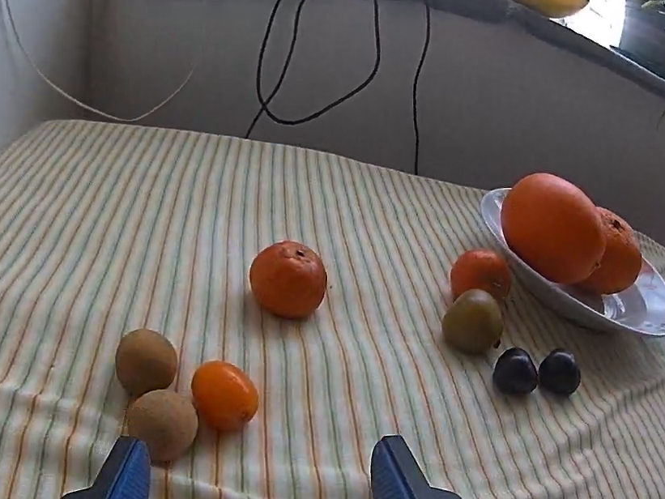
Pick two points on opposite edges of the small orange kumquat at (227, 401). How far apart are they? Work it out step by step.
Physical span: about 2.8 cm
Edge pixels: (196, 370), (248, 422)
Apparent span = sqrt((248 - 196)^2 + (422 - 370)^2) = 74 px
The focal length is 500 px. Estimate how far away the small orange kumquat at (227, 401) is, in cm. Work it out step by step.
Distance = focal length * physical span / apparent span = 500 * 2.8 / 74 = 18.9 cm
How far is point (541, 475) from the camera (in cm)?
19.0
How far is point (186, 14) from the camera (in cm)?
46.2
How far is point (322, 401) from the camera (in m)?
0.208
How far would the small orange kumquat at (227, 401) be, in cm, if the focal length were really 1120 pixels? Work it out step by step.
Distance = focal length * physical span / apparent span = 1120 * 2.8 / 74 = 42.4 cm
